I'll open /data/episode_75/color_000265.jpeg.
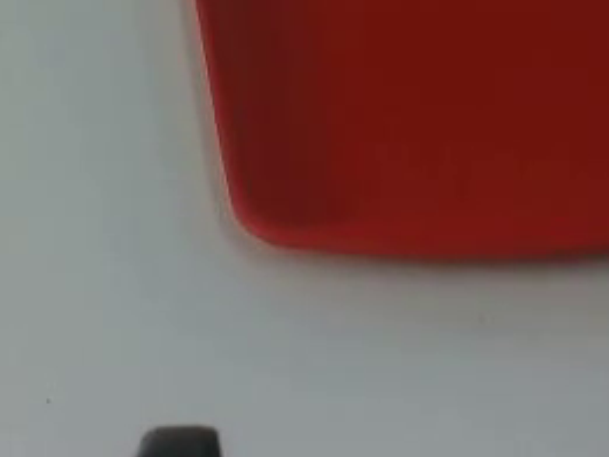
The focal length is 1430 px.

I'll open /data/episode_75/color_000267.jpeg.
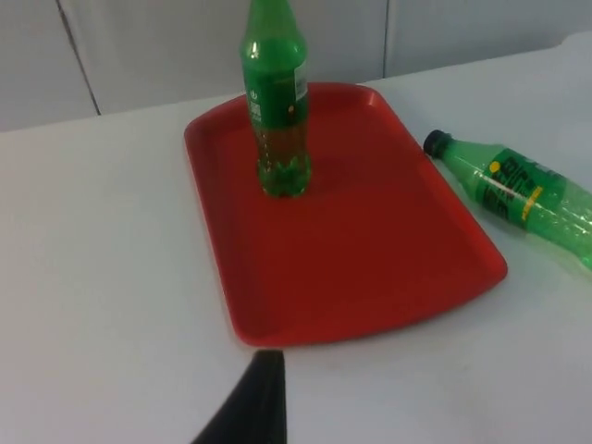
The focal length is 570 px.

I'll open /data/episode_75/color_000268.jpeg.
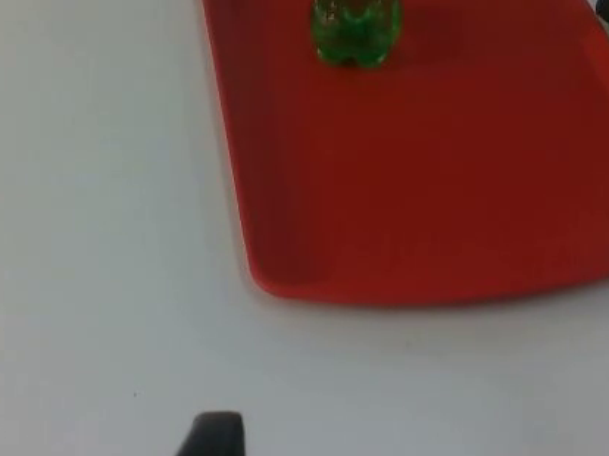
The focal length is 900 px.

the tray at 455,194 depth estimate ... 52.2 cm
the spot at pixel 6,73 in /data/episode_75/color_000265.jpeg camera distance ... 52.3 cm
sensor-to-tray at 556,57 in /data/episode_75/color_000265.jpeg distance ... 52.6 cm
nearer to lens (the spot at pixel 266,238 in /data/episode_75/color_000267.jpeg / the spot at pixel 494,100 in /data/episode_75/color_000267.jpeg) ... The spot at pixel 266,238 in /data/episode_75/color_000267.jpeg
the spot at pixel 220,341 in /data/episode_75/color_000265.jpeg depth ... 45.6 cm
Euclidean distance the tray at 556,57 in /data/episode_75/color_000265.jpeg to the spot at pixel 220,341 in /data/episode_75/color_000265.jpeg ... 17.0 cm
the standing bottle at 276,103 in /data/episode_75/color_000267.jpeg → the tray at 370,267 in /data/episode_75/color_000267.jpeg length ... 17.7 cm
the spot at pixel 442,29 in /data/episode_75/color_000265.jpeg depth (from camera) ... 53.4 cm
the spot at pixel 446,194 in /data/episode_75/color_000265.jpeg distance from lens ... 48.8 cm
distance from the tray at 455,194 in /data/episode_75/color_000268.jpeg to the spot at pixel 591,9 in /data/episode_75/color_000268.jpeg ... 19.1 cm
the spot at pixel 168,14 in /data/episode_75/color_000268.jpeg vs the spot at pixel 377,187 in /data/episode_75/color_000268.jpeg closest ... The spot at pixel 377,187 in /data/episode_75/color_000268.jpeg
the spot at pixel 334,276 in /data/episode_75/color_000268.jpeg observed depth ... 48.3 cm
